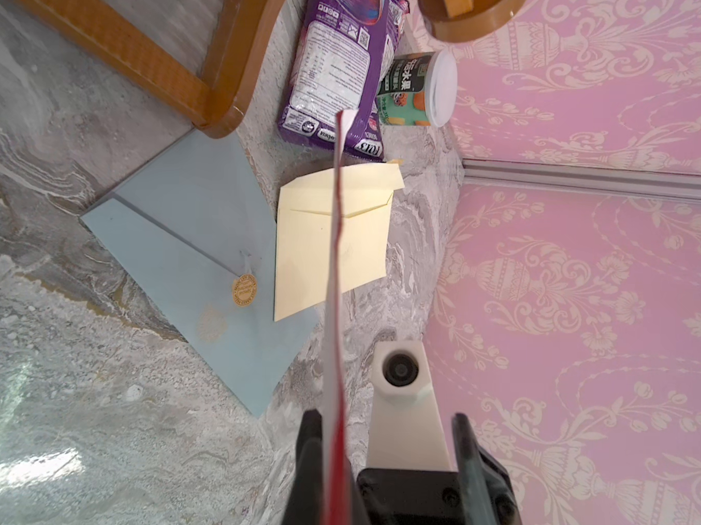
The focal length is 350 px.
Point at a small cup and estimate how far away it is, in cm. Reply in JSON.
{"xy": [416, 96], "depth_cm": 34.8}
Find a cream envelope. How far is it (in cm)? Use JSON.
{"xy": [298, 246], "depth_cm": 32.5}
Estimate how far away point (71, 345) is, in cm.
18.6
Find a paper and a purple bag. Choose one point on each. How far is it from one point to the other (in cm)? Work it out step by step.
Paper: at (185, 225), depth ≈ 22.6 cm
Purple bag: at (353, 18), depth ≈ 27.5 cm
Difference in the image plane ≈ 19.4 cm
Depth difference = 27.5 − 22.6 = 4.9 cm
Total distance = √(difference in the image plane² + depth difference²) = √(19.4² + 4.9²) = 20.0 cm
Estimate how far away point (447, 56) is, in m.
0.348
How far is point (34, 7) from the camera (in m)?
0.134
